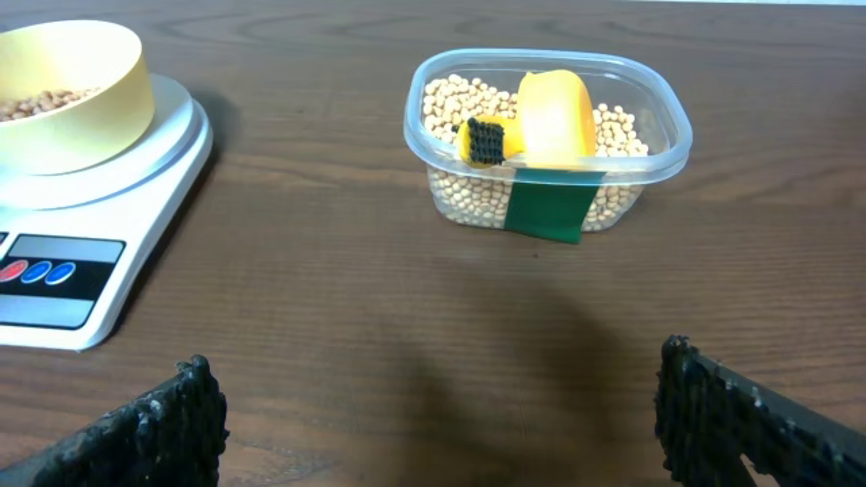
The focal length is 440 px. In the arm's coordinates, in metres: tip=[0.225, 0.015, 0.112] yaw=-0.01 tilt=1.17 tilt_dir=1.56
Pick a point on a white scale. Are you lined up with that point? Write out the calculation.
White scale: at (85, 218)
Where the gripper would land if lowered vertically: below the picture
Offset right in the picture: about -0.208 m
Offset up in the picture: about 0.148 m
Picture right, in the arm's axes = (cos(yaw), sin(yaw)) = (cos(-0.01), sin(-0.01)) = (1.000, -0.010)
Picture up, in the arm's axes = (-sin(yaw), cos(yaw)) = (0.010, 1.000)
Move = offset right * picture right + offset up * picture up = -0.208 * (1.000, -0.010) + 0.148 * (0.010, 1.000) = (-0.207, 0.150) m
New position = tip + move = (0.225, 0.015) + (-0.207, 0.150) = (0.018, 0.165) m
Length of the move = sqrt((-0.207)^2 + 0.150^2) = 0.256 m
Lined up (within 0.02 m)? 0.256 >= 0.02, so no
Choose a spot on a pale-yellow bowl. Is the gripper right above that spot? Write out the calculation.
Pale-yellow bowl: at (73, 54)
Where the gripper would land if lowered vertically: below the picture
Offset right in the picture: about -0.248 m
Offset up in the picture: about 0.258 m
Picture right, in the arm's axes = (cos(yaw), sin(yaw)) = (cos(-0.01), sin(-0.01)) = (1.000, -0.010)
Picture up, in the arm's axes = (-sin(yaw), cos(yaw)) = (0.010, 1.000)
Move = offset right * picture right + offset up * picture up = -0.248 * (1.000, -0.010) + 0.258 * (0.010, 1.000) = (-0.245, 0.260) m
New position = tip + move = (0.225, 0.015) + (-0.245, 0.260) = (-0.020, 0.275) m
Length of the move = sqrt((-0.245)^2 + 0.260^2) = 0.357 m
Lined up (within 0.02 m)? 0.357 >= 0.02, so no
